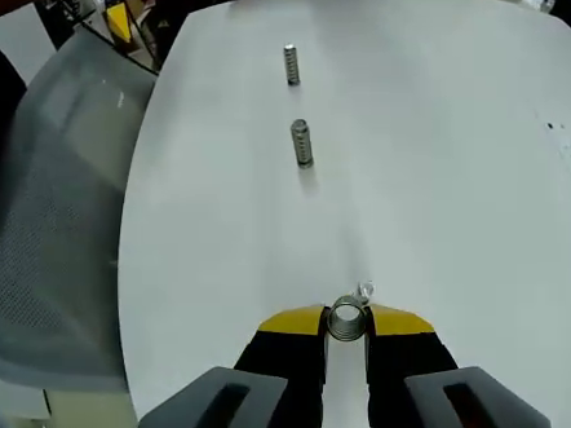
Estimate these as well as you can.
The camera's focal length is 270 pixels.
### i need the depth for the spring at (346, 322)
0.114 metres

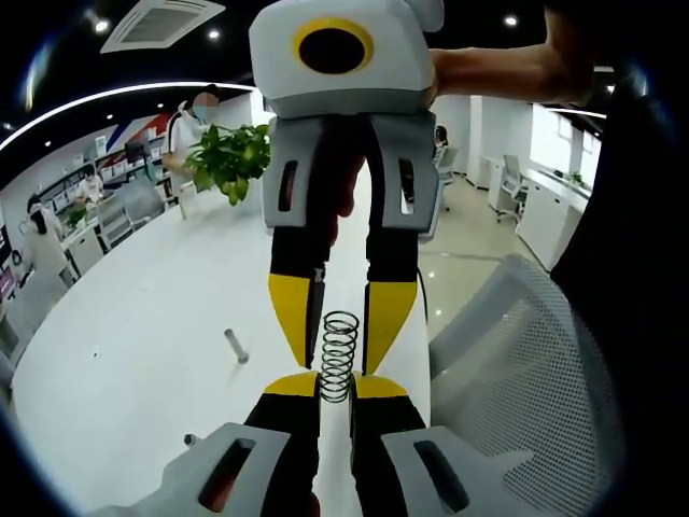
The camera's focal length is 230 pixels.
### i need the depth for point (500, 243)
2.041 metres

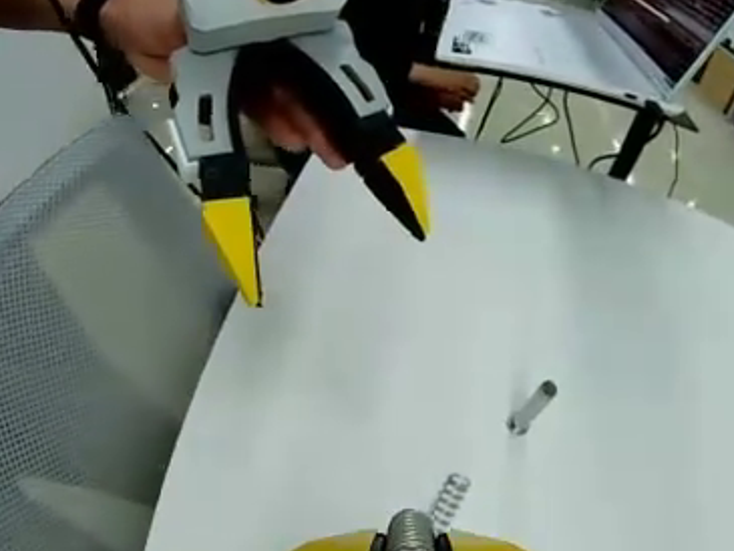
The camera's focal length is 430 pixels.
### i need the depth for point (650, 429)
0.263 metres

